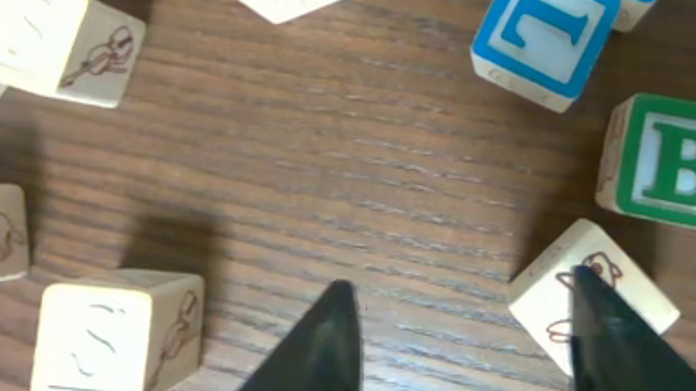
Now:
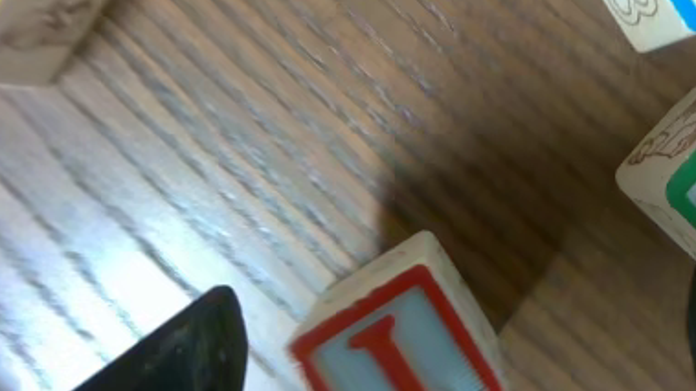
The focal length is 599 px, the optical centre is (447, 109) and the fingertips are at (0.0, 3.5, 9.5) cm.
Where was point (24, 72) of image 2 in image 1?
[182, 369]
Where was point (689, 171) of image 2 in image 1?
[625, 183]
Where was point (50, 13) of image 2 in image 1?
[179, 322]
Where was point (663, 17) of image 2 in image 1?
[553, 97]
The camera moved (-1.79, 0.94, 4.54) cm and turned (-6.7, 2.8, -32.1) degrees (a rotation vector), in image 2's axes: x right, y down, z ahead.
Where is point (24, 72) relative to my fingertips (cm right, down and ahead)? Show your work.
Match in image 1: (182, 369)
Lens distortion: small
With the camera's turn undone = (182, 369) rotated by (6.7, -2.8, 32.1) degrees = (76, 114)
Shift in x = 76 − 24 = 52 px
Pixels from centre = 76 − 447 = -371 px
Depth = (focal length × move right − pixels from centre × move ahead) ÷ shift = (599 × (-1.79) − (-371) × 4.54) ÷ 52 = (-1072.21 − (-1684.34)) ÷ 52 = 612.13 ÷ 52 = 11.8 cm
Right of the camera = (x − centre x) × depth ÷ focal length = (24 − 447) × 11.8 ÷ 599 = -8.3 cm
Down from the camera = (y − centre y) × depth ÷ focal length = (72 − 109) × 11.8 ÷ 599 = -0.7 cm
From the fingertips = (right, down, depth) − fingertips = (-8.3, -0.7, 11.8) − (0.0, 3.5, 9.5) = (-8.3, -4.2, 2.3) cm
Between the fingers? no
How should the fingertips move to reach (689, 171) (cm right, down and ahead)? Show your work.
Match in image 1: (625, 183)
Lens distortion: small
With the camera's turn undone = (625, 183) rotated by (6.7, -2.8, 32.1) degrees = (547, 189)
Shift in x = 547 − 689 = -142 px
Pixels from centre = 547 − 447 = 100 px
Depth = (focal length × move right − pixels from centre × move ahead) ÷ shift = (599 × (-1.79) − 100 × 4.54) ÷ (-142) = (-1072.21 − 454) ÷ (-142) = -1526.21 ÷ (-142) = 10.7 cm
Right of the camera = (x − centre x) × depth ÷ focal length = (689 − 447) × 10.7 ÷ 599 = 4.3 cm
Down from the camera = (y − centre y) × depth ÷ focal length = (171 − 109) × 10.7 ÷ 599 = 1.1 cm
From the fingertips = (right, down, depth) − fingertips = (4.3, 1.1, 10.7) − (0.0, 3.5, 9.5) = (4.3, -2.4, 1.2) cm
Between the fingers? no
